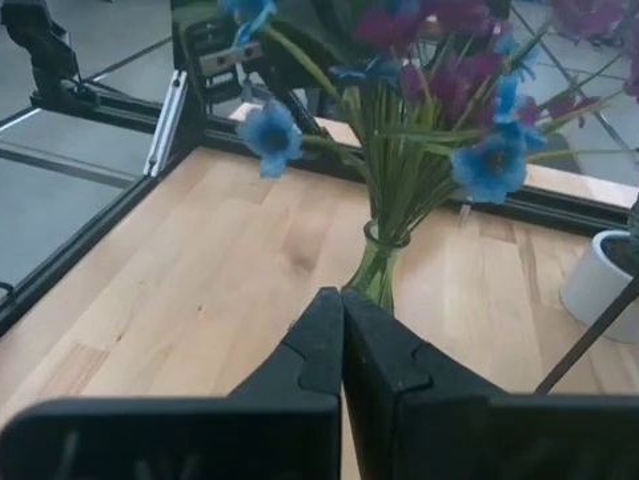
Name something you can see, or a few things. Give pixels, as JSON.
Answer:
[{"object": "white pot", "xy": [615, 282]}, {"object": "green vase", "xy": [378, 268]}]

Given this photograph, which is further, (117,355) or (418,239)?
(418,239)

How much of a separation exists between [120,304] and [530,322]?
0.41 m

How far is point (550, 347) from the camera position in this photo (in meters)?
0.43

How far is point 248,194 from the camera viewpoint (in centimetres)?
57.0

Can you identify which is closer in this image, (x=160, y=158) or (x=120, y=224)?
(x=120, y=224)

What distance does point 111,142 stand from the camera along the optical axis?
7.046 ft

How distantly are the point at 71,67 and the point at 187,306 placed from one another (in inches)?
18.90

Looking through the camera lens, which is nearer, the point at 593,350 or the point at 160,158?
the point at 593,350

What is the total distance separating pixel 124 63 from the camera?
297.0cm

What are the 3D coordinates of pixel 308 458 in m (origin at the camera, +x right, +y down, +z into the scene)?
(-0.001, 0.017, 0.035)

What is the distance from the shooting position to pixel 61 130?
218.3 centimetres

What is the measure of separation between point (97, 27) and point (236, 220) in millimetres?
3685

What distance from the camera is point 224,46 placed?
0.29 m

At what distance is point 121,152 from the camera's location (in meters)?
2.08

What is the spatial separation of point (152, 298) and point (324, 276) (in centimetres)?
17.6

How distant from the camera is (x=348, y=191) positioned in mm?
604

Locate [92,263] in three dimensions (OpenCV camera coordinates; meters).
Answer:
(-0.235, 0.024, 0.437)
